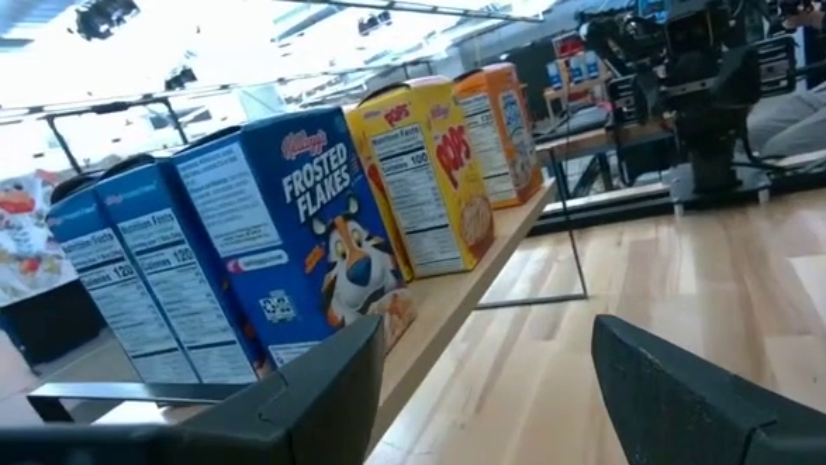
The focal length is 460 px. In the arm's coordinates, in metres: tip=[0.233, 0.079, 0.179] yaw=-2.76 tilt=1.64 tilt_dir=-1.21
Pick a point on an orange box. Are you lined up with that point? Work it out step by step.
Orange box: pixel (486, 90)
Where the gripper would land if it went straight down: below the picture
Offset right in the picture ≈ 0.041 m
Offset up in the picture ≈ 0.313 m
Picture right, in the arm's axes = (cos(yaw), sin(yaw)) = (cos(-2.76), sin(-2.76)) = (-0.928, -0.372)
Picture up, in the arm's axes = (-sin(yaw), cos(yaw)) = (0.372, -0.928)
Move = offset right × picture right + offset up × picture up = 0.041 × (-0.928, -0.372) + 0.313 × (0.372, -0.928) = (0.078, -0.306) m
New position = tip + move = (0.233, 0.079) + (0.078, -0.306) = (0.311, -0.227) m
Length of the move = √(0.078² + (-0.306)²) = 0.316 m
Lined up (within 0.02 m)? 0.316 ≥ 0.02, so no
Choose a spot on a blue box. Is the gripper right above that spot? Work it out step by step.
Blue box: pixel (145, 203)
Where the gripper would land if it went straight down: below the picture
Offset right in the picture ≈ -0.124 m
Offset up in the picture ≈ 0.083 m
Picture right, in the arm's axes = (cos(yaw), sin(yaw)) = (cos(-2.76), sin(-2.76)) = (-0.928, -0.372)
Picture up, in the arm's axes = (-sin(yaw), cos(yaw)) = (0.372, -0.928)
Move = offset right × picture right + offset up × picture up = -0.124 × (-0.928, -0.372) + 0.083 × (0.372, -0.928) = (0.146, -0.031) m
New position = tip + move = (0.233, 0.079) + (0.146, -0.031) = (0.379, 0.048) m
Length of the move = √(0.146² + (-0.031)²) = 0.149 m
Lined up (within 0.02 m)? 0.149 ≥ 0.02, so no
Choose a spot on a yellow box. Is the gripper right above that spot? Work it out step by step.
Yellow box: pixel (414, 121)
Where the gripper would land if it went straight down: below the picture
Offset right in the picture ≈ -0.016 m
Offset up in the picture ≈ 0.182 m
Picture right, in the arm's axes = (cos(yaw), sin(yaw)) = (cos(-2.76), sin(-2.76)) = (-0.928, -0.372)
Picture up, in the arm's axes = (-sin(yaw), cos(yaw)) = (0.372, -0.928)
Move = offset right × picture right + offset up × picture up = -0.016 × (-0.928, -0.372) + 0.182 × (0.372, -0.928) = (0.083, -0.163) m
New position = tip + move = (0.233, 0.079) + (0.083, -0.163) = (0.316, -0.084) m
Length of the move = √(0.083² + (-0.163)²) = 0.183 m
Lined up (within 0.02 m)? 0.183 ≥ 0.02, so no
